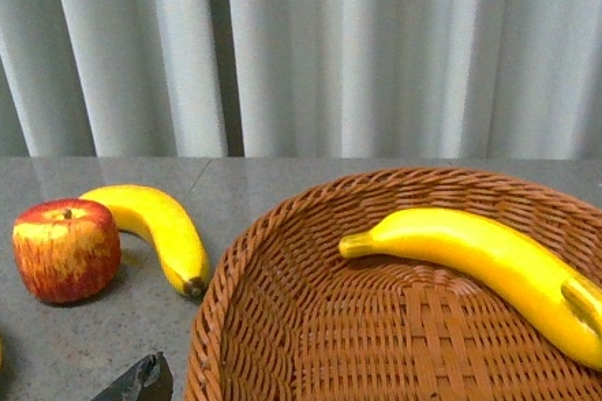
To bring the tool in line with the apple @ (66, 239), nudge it left.
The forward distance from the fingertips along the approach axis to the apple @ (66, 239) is 233 mm.
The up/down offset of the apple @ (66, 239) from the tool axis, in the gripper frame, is 107 mm down.
